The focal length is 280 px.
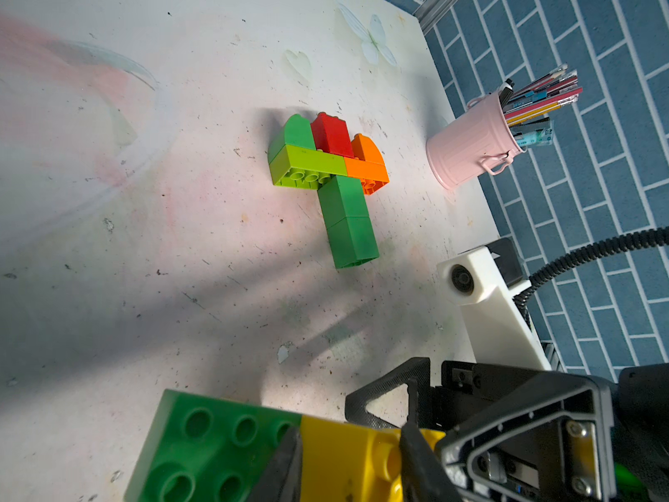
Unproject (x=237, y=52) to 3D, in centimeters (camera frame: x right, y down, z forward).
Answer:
(-8.9, -17.2, 27.9)

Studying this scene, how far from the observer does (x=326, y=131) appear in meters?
0.274

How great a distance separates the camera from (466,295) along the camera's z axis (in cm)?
16.2

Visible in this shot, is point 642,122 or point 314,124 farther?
point 642,122

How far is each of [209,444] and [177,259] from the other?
0.138 meters

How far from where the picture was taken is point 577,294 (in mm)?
557

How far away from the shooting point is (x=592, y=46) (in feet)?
1.562

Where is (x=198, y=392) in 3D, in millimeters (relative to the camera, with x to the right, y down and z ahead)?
(-87, 85, 181)

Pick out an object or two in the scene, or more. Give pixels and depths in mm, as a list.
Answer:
- green plate (206, 448): 87 mm

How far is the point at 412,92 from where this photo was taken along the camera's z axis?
19.26 inches

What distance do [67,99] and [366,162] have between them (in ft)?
0.744

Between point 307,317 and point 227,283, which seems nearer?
point 227,283

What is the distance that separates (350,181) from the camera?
278 millimetres

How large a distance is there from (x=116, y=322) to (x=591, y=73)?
730mm

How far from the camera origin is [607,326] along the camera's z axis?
1.750 ft

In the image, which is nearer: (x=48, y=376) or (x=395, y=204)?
(x=48, y=376)

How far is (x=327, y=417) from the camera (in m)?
0.228

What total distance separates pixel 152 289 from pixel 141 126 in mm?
108
